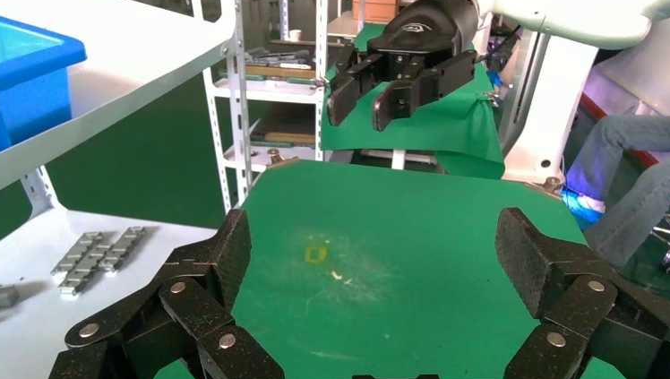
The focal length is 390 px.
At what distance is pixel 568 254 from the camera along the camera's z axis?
4.76 inches

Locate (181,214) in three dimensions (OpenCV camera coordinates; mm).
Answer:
(-700, 116, 1792)

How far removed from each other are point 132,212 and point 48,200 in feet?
3.48

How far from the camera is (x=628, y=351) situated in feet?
0.31

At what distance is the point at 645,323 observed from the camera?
0.311 feet

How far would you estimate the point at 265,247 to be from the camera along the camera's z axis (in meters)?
0.58

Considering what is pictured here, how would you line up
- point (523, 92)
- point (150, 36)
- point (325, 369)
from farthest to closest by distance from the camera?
1. point (523, 92)
2. point (150, 36)
3. point (325, 369)

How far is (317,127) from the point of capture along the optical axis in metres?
1.38

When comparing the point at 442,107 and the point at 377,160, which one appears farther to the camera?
the point at 377,160

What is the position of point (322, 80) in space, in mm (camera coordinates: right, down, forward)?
(-42, -363, 1302)

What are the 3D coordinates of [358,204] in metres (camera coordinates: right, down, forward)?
(0.041, 0.027, 0.676)

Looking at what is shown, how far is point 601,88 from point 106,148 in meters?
3.47

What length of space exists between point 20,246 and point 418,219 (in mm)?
706

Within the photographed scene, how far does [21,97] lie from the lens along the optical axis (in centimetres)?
29.6

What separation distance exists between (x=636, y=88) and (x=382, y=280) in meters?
2.87

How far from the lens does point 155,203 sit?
185.3 centimetres

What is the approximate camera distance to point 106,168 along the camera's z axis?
210.0 centimetres

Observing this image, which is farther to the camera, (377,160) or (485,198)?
(377,160)

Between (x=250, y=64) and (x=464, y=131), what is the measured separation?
2.778ft

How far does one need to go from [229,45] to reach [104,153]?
6.603ft

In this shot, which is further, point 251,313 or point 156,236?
point 156,236

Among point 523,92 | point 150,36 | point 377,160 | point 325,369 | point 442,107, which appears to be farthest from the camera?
point 377,160

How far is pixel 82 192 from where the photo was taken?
1918 mm
